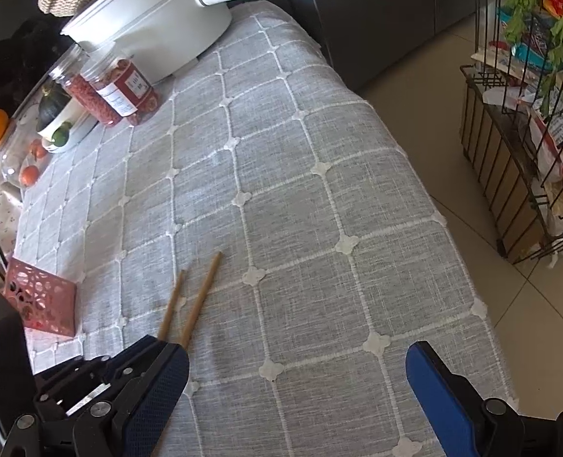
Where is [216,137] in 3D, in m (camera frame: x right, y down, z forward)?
(-0.067, -0.094, 0.296)

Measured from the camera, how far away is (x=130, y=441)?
58mm

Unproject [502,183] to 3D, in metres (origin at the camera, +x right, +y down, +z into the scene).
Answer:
(0.314, -0.076, 0.348)

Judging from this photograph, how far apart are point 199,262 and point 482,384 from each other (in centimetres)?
22.6

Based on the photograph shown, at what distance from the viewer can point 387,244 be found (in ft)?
0.63

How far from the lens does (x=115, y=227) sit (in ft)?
0.98

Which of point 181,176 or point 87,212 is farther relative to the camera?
point 87,212

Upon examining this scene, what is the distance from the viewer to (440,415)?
0.07 metres

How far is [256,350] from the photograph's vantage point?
0.19 m

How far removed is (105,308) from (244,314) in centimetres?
16.1

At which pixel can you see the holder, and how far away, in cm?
[42, 302], 23.7 cm

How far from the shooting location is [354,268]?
0.19 metres

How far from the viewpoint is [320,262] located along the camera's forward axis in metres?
0.20

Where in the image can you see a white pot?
(150,23)

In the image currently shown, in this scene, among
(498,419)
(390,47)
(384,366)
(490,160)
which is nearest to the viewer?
(498,419)

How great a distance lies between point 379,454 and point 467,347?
8.4 cm

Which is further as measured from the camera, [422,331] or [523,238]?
[523,238]

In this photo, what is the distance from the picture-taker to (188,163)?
11.63 inches

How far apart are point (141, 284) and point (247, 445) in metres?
0.17
